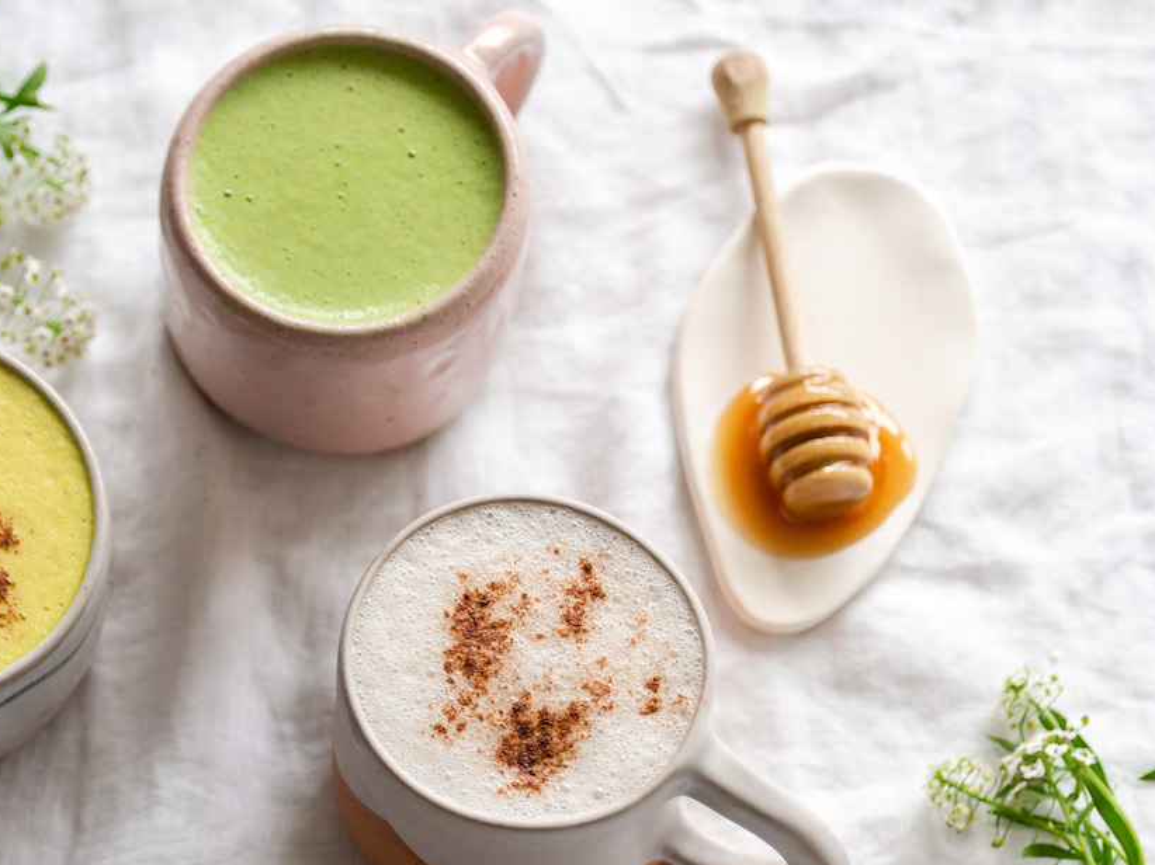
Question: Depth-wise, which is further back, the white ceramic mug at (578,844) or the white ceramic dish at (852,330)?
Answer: white ceramic dish

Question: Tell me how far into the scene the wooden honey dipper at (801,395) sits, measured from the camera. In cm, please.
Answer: 59.7

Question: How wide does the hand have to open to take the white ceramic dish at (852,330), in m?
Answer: 0.074

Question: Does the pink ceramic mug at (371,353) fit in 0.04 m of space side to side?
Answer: no

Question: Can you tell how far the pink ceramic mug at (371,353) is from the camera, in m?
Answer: 0.560

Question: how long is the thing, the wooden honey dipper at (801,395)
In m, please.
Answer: 0.116

